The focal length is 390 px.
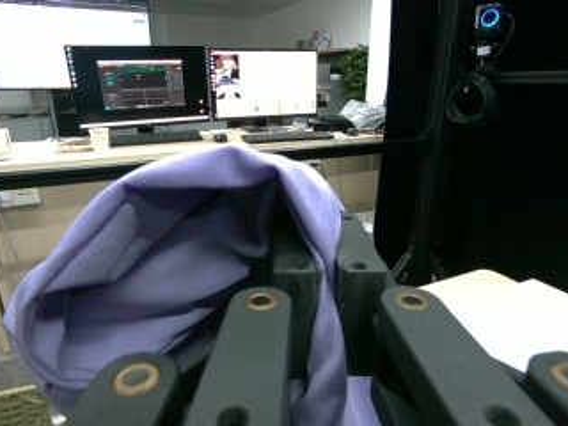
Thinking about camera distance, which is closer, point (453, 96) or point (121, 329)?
point (121, 329)

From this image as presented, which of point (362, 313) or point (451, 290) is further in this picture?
point (451, 290)

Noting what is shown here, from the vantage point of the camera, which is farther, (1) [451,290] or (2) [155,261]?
(1) [451,290]

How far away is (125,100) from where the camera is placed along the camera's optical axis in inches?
69.34

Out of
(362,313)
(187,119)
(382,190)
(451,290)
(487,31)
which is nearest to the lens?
(362,313)

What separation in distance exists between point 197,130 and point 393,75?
105.7cm

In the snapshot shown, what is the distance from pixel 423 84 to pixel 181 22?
4319 millimetres

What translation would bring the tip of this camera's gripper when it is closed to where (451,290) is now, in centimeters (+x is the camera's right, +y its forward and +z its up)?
(30.9, 61.5, -13.9)

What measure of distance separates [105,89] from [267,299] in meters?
1.905

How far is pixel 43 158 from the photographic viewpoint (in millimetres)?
1365

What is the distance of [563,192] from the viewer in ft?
3.925

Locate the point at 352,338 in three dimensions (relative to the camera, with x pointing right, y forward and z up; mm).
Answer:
(15, 83, -27)

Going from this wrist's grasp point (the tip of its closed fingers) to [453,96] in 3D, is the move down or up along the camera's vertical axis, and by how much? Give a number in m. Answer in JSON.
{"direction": "up", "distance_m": 0.429}

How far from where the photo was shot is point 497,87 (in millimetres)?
1323

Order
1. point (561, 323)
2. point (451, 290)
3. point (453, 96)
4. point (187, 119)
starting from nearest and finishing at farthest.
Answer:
point (561, 323) < point (451, 290) < point (453, 96) < point (187, 119)

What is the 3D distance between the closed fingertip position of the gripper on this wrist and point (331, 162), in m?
1.769

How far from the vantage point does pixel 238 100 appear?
2.041 m

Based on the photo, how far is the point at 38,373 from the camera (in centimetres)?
9.1

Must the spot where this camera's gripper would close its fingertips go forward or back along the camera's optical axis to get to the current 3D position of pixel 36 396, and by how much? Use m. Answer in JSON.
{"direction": "forward", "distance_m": 0.206}

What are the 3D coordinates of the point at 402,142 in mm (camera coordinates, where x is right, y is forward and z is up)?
(459, 1502, 273)

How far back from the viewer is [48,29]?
3.695 m

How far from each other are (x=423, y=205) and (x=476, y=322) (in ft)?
3.456

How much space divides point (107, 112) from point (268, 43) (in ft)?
13.637

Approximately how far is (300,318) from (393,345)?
21 millimetres

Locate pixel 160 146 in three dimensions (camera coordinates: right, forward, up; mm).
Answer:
(-540, 1676, 291)

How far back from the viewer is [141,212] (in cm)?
9.4

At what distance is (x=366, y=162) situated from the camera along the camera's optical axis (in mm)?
1935
